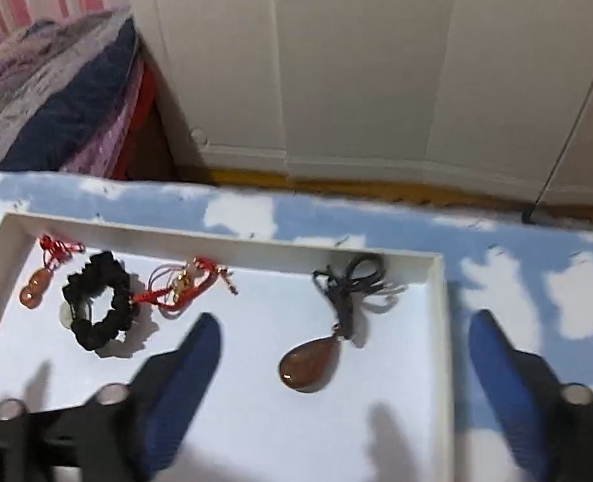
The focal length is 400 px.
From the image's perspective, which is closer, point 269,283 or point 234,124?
point 269,283

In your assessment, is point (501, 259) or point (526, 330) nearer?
point (526, 330)

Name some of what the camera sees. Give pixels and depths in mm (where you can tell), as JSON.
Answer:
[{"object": "red cord bracelet", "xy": [182, 286]}, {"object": "white wardrobe", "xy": [405, 13], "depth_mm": 717}, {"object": "orange gourd", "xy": [41, 279], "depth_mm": 248}, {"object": "black cord", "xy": [346, 314]}, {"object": "blanket", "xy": [584, 292], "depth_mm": 220}, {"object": "black scrunchie", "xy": [101, 311], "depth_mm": 241}]

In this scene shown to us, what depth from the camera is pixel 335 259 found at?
0.745ft

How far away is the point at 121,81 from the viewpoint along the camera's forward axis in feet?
2.777

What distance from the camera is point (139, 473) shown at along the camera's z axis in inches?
2.73

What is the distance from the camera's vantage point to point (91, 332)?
21.6 centimetres

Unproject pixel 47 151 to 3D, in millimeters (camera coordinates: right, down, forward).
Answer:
(-519, -168, 679)

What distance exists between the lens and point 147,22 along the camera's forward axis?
33.01 inches

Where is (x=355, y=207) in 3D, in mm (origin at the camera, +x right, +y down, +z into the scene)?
(42, -23, 279)

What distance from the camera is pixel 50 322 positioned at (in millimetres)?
236

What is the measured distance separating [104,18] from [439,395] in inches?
57.99

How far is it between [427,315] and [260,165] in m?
1.004

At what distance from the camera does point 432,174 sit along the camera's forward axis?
1.078 meters

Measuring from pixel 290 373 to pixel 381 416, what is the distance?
2.16 inches

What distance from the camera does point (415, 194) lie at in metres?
1.155

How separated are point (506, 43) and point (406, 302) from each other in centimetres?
77.3

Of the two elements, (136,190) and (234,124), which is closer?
(136,190)
